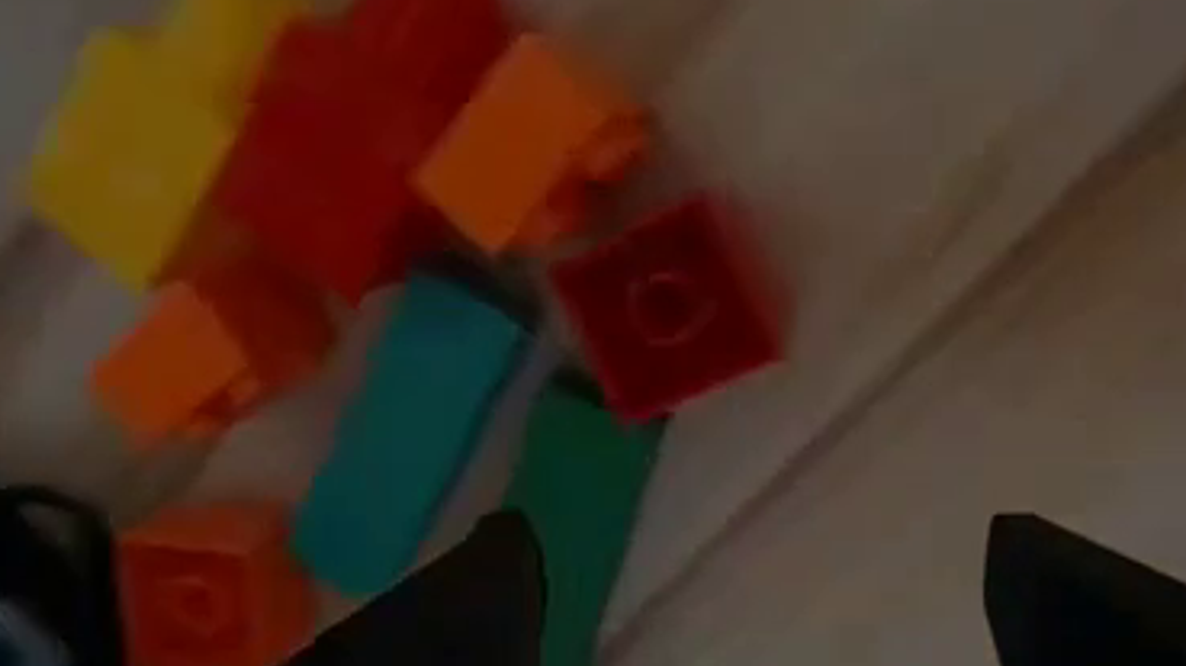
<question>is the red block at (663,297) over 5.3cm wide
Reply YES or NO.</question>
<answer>NO</answer>
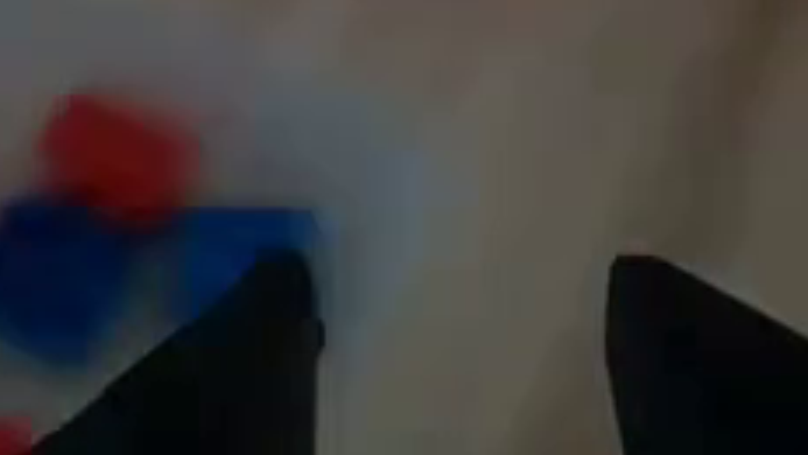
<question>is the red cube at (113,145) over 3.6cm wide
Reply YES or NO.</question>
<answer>NO</answer>
